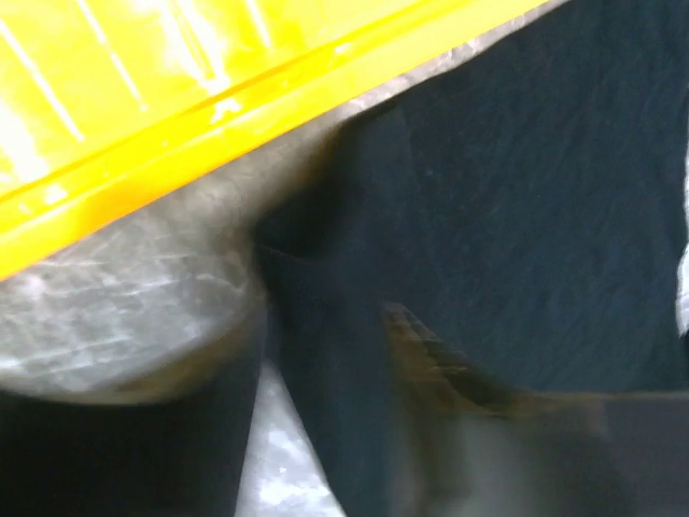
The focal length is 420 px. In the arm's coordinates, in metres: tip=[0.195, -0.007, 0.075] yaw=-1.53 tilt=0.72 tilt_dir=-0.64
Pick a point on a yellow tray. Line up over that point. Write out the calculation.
Yellow tray: at (130, 97)
Going straight down, the gripper lands at: (264, 256)
Gap right in the image ≈ -0.049 m
Gap up in the image ≈ 0.072 m
Image right, in the arm's axes = (cos(yaw), sin(yaw)) = (cos(-1.53), sin(-1.53)) = (0.041, -0.999)
Image up, in the arm's axes = (-sin(yaw), cos(yaw)) = (0.999, 0.041)
Move = gap right × image right + gap up × image up = -0.049 × (0.041, -0.999) + 0.072 × (0.999, 0.041) = (0.070, 0.052) m
Target = tip + move = (0.195, -0.007) + (0.070, 0.052) = (0.265, 0.045) m
Distance to move = √(0.070² + 0.052²) = 0.087 m
Lined up before the move (within 0.02 m)? 0.087 ≥ 0.02, so no
